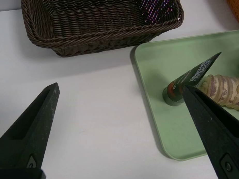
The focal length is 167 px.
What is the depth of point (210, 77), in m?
0.349
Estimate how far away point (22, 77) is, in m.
0.360
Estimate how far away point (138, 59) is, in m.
0.391
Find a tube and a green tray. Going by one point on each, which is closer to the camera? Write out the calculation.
Tube: at (190, 80), depth ≈ 26.9 cm
Green tray: at (175, 139), depth ≈ 33.1 cm
Compare the depths: 26.9 < 33.1
Closer to the camera: tube
